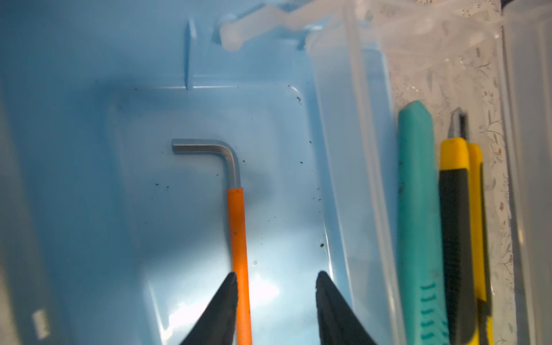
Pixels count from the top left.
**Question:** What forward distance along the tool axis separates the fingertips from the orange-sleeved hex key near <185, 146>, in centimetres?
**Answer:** Around 6.0 cm forward.

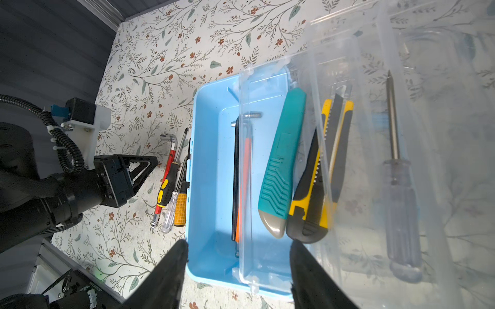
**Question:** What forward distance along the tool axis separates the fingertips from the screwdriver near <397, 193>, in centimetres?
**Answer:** Around 3.4 cm forward.

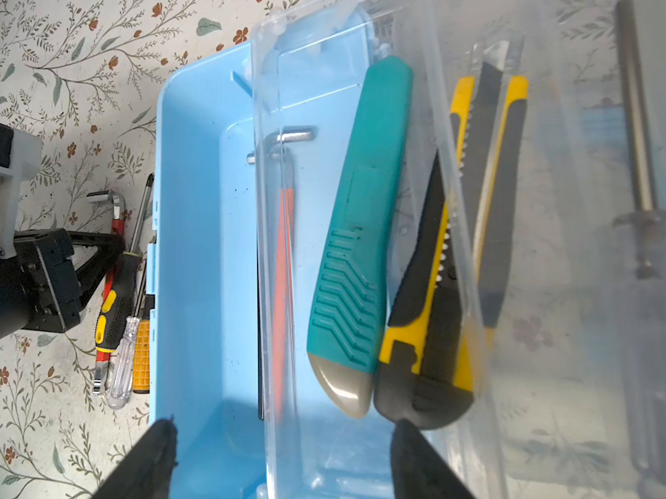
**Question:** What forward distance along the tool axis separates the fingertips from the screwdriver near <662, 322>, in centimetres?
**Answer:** Around 1.3 cm forward.

